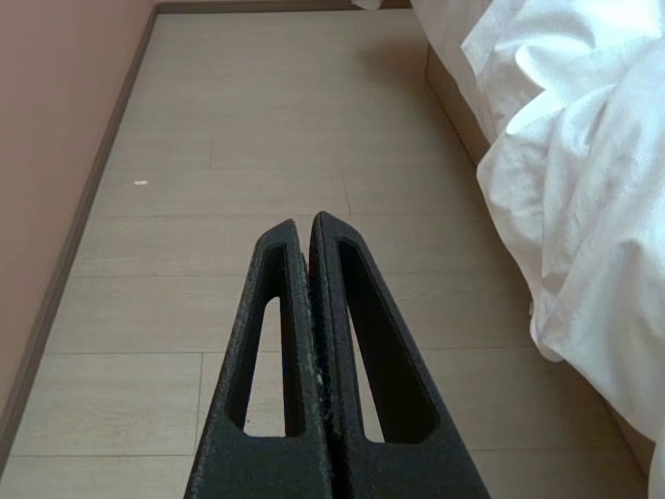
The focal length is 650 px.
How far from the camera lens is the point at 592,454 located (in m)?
0.959

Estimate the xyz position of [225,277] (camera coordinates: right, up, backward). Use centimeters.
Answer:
(-19.7, -5.1, -117.3)

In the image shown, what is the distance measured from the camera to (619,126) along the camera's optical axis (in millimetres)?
563

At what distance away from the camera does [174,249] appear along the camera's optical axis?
1.214 meters

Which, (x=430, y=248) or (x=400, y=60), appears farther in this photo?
(x=400, y=60)

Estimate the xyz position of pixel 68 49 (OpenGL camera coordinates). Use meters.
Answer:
(-0.483, 0.367, -1.145)

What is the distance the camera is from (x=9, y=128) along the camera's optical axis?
0.869m

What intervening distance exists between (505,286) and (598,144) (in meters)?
0.658

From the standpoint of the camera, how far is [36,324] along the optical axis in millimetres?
978

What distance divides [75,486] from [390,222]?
0.768m

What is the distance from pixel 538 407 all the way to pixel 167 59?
1.336 metres

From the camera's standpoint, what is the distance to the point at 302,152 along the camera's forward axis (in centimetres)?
147.3

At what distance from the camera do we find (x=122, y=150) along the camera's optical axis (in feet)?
4.663

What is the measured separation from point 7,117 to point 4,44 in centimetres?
10.0

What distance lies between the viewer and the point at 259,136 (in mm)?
1505

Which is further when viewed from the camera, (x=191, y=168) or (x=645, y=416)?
(x=191, y=168)

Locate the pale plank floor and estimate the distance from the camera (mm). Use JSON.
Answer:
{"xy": [248, 120], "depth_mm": 1549}
